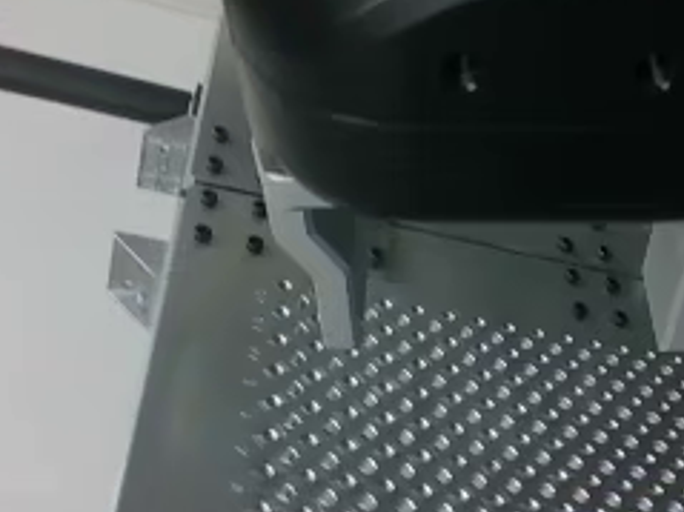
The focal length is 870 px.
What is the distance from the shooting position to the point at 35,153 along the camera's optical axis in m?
0.576

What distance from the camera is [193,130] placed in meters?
0.588

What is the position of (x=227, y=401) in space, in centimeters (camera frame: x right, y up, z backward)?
(-5.7, -7.3, -44.2)

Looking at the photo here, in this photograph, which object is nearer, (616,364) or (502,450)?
(502,450)

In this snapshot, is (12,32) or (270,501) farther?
(12,32)

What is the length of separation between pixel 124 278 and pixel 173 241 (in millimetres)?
49

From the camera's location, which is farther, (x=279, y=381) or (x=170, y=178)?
(x=170, y=178)

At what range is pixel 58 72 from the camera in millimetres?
619

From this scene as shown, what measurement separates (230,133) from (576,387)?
0.273m

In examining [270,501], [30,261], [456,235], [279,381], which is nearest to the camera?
[270,501]

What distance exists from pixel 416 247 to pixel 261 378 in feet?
0.487

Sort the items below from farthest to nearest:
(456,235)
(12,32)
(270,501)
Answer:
1. (12,32)
2. (456,235)
3. (270,501)

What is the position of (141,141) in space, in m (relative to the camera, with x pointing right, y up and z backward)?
(-0.136, 0.078, -0.621)

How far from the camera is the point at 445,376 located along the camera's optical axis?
0.489 m

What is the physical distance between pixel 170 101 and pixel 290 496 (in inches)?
12.61

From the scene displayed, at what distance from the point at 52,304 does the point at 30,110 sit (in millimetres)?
160

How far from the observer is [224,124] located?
58.1 cm

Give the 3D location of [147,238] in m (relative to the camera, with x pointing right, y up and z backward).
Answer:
(-0.111, 0.010, -0.520)

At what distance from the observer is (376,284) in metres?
0.522

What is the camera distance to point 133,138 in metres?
0.618

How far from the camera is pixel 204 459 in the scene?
1.371ft

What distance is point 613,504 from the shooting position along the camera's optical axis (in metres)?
0.462

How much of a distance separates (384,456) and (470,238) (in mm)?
181
